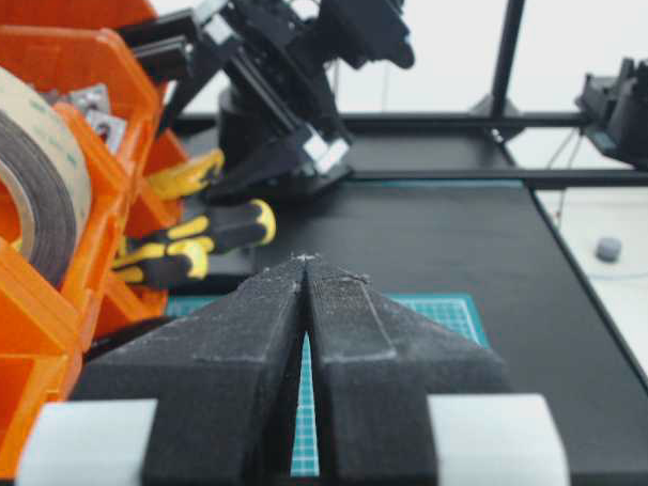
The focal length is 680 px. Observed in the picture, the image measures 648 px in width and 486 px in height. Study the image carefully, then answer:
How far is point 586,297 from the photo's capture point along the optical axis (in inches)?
25.29

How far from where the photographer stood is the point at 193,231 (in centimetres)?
40.2

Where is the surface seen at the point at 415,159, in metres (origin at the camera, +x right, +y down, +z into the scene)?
(0.114, -0.104, 0.848)

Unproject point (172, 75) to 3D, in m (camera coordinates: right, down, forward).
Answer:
(-0.089, -0.099, 0.399)

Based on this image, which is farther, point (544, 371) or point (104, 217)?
point (544, 371)

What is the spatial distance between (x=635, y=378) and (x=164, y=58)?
1.461 ft

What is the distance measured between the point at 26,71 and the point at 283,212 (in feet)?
1.283

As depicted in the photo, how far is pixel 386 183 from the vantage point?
79.1 cm

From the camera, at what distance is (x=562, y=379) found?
1.819ft

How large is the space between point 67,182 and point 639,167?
2.480 ft

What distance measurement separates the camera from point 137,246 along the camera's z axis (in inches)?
15.69

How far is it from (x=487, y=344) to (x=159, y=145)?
31.5 cm

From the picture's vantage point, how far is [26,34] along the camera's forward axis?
1.177 ft

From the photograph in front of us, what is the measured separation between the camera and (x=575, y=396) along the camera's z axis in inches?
21.24

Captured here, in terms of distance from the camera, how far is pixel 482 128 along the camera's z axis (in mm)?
924

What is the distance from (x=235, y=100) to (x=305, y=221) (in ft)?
0.503

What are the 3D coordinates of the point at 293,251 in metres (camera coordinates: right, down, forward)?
(-0.030, 0.008, 0.675)

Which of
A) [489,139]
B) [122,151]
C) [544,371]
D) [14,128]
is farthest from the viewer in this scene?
[489,139]

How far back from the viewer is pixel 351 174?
0.783 m

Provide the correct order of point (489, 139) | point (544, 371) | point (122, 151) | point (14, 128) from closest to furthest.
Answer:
point (14, 128) → point (122, 151) → point (544, 371) → point (489, 139)

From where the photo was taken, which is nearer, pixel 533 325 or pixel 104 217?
pixel 104 217

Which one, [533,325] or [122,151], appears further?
[533,325]

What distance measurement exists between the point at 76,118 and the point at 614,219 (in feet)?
6.525
